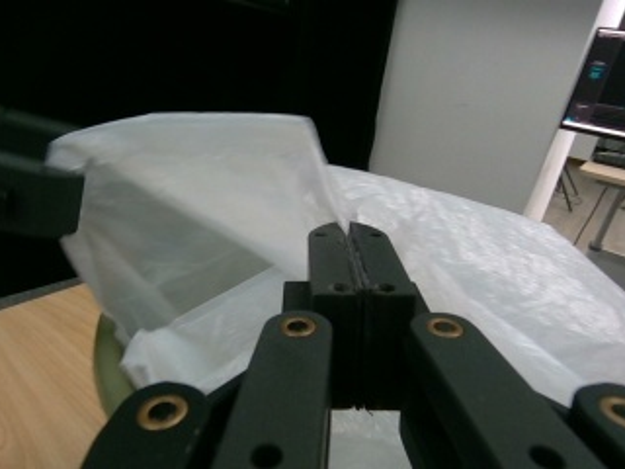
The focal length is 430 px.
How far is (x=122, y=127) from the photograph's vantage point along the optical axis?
16.5cm

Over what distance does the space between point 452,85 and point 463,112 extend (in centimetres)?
12.1

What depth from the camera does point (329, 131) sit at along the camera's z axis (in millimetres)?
1749

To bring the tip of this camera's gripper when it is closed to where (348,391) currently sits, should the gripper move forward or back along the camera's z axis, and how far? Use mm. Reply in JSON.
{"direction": "back", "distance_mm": 31}

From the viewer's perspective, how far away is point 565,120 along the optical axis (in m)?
1.59

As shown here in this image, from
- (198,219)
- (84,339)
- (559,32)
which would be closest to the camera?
(198,219)

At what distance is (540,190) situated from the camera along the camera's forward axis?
5.964ft

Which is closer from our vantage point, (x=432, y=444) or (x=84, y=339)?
(x=432, y=444)

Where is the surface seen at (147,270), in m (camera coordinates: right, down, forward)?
(-0.068, 0.015, 0.173)

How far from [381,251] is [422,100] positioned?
1857 millimetres

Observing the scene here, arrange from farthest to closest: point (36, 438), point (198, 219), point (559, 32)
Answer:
1. point (559, 32)
2. point (36, 438)
3. point (198, 219)

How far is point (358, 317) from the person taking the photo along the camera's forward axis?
8.1 centimetres

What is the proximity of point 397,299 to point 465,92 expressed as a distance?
1830 millimetres

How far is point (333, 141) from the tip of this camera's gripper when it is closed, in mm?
1724

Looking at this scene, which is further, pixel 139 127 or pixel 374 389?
pixel 139 127

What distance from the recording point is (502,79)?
1.62 meters

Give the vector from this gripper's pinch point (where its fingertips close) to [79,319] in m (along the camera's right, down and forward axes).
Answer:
(-0.271, 0.090, 0.362)

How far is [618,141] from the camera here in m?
1.59

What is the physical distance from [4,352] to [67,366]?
0.215 feet

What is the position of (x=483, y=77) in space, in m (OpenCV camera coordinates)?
(0.667, -0.615, 1.659)

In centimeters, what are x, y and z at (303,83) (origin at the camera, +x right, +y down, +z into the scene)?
(-3.3, -56.1, 157.0)

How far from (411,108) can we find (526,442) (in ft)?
6.32

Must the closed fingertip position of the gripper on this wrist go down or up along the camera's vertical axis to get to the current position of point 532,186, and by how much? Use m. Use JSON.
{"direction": "up", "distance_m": 0.196}

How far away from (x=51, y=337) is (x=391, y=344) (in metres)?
0.47

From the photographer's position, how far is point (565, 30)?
4.853ft

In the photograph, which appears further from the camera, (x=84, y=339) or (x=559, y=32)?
(x=559, y=32)

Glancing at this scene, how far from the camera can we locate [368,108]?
1.81m
